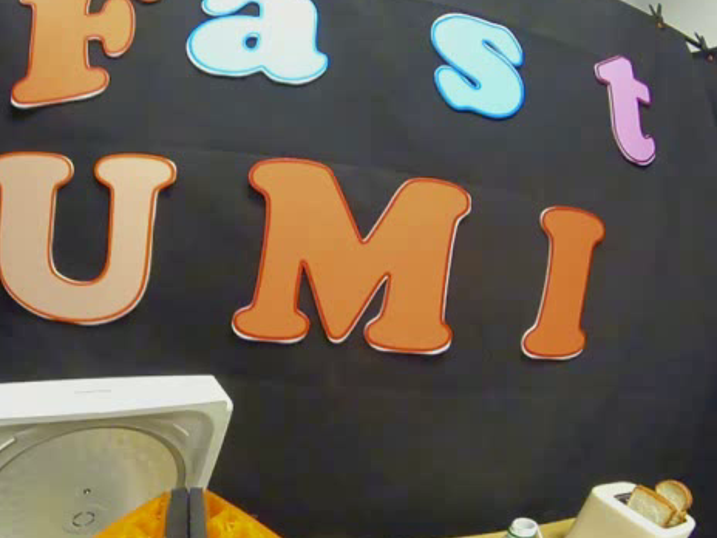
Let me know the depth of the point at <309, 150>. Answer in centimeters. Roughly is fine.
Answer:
Around 77 centimeters.
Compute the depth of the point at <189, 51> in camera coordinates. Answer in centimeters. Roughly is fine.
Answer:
Around 72 centimeters.
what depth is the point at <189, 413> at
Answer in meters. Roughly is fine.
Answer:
Around 0.36 meters.
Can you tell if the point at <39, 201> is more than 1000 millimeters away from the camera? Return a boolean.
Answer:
False
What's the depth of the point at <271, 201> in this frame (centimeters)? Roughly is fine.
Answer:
Around 75 centimeters.
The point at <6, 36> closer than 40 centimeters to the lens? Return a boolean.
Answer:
False
